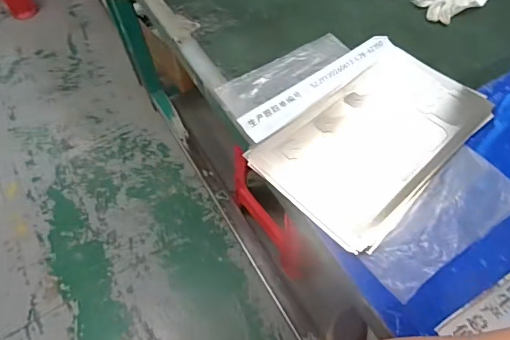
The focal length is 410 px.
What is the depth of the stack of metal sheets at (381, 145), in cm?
57.1
